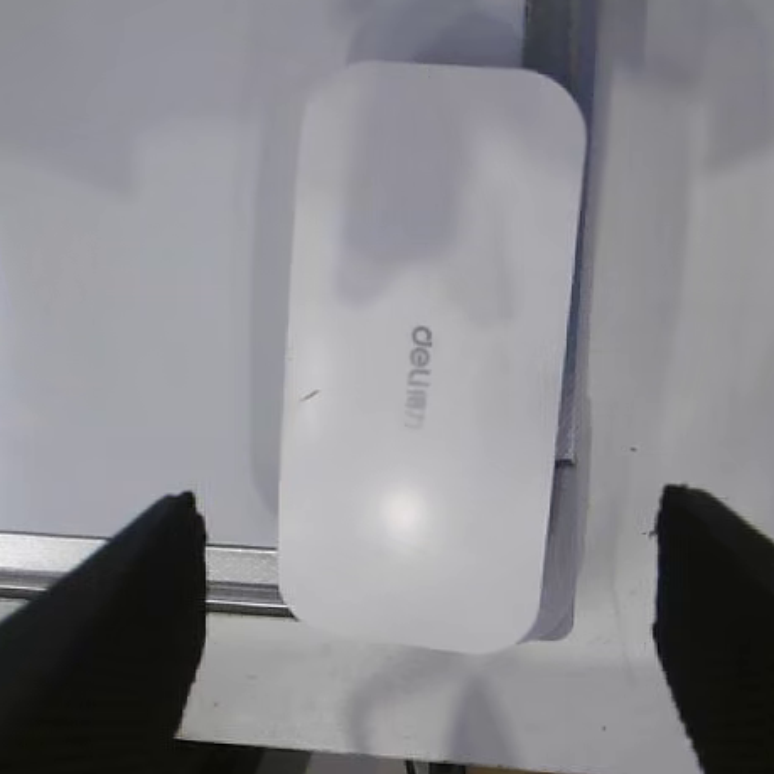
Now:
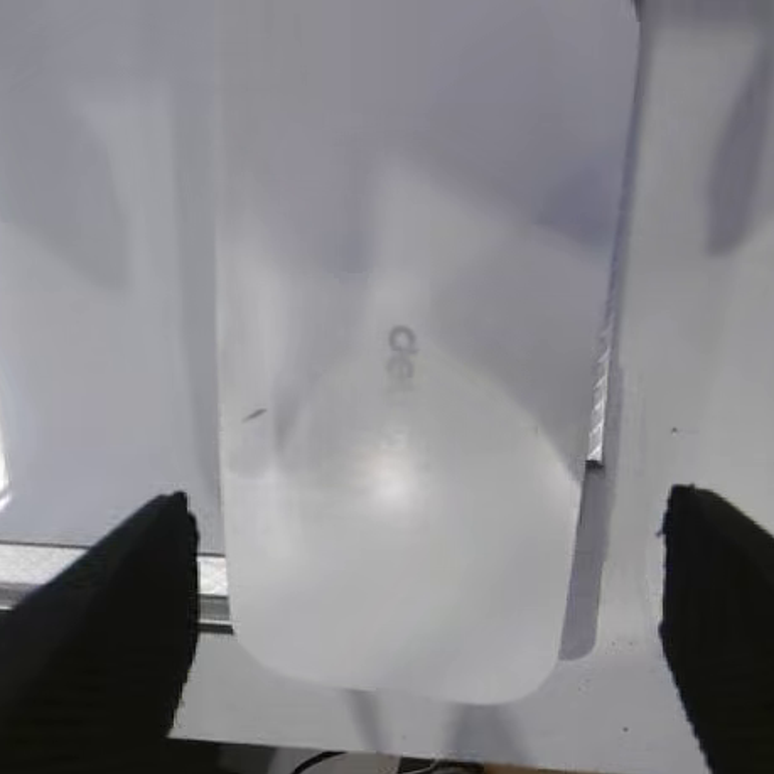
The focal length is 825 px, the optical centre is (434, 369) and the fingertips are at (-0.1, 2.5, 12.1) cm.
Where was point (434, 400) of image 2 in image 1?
[445, 389]
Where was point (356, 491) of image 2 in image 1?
[384, 460]
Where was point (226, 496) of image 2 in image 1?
[284, 468]
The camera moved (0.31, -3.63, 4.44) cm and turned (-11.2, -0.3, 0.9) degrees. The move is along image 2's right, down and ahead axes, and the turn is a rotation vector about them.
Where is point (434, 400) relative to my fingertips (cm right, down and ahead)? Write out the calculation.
Same point in image 1: (445, 389)
Lens distortion: small
Without the rotation = (445, 389) rotated by (11.2, 0.3, -0.9) degrees = (449, 226)
Disparity in y = 226 − 400 = -174 px
Pixels from centre = 226 − 369 = -143 px
Depth = (focal length × move down − pixels from centre × move ahead) ÷ disparity = (825 × (-3.63) − (-143) × 4.44) ÷ (-174) = (-2994.75 − (-634.92)) ÷ (-174) = -2359.83 ÷ (-174) = 13.6 cm
Right of the camera = (x − centre x) × depth ÷ focal length = (434 − 434) × 13.6 ÷ 825 = 0.0 cm
Down from the camera = (y − centre y) × depth ÷ focal length = (400 − 369) × 13.6 ÷ 825 = 0.5 cm
From the fingertips = (right, down, depth) − fingertips = (0.0, 0.5, 13.6) − (-0.1, 2.5, 12.1) = (0.1, -2.0, 1.5) cm
Between the fingers? no
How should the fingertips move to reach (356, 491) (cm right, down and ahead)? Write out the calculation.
Same point in image 1: (384, 460)
Lens distortion: small
Without the rotation = (384, 460) rotated by (11.2, 0.3, -0.9) degrees = (389, 299)
Disparity in y = 299 − 491 = -192 px
Pixels from centre = 299 − 369 = -70 px
Depth = (focal length × move down − pixels from centre × move ahead) ÷ disparity = (825 × (-3.63) − (-70) × 4.44) ÷ (-192) = (-2994.75 − (-310.8)) ÷ (-192) = -2683.95 ÷ (-192) = 14.0 cm
Right of the camera = (x − centre x) × depth ÷ focal length = (356 − 434) × 14.0 ÷ 825 = -1.3 cm
Down from the camera = (y − centre y) × depth ÷ focal length = (491 − 369) × 14.0 ÷ 825 = 2.1 cm
From the fingertips = (right, down, depth) − fingertips = (-1.3, 2.1, 14.0) − (-0.1, 2.5, 12.1) = (-1.2, -0.4, 1.9) cm
Between the fingers? no
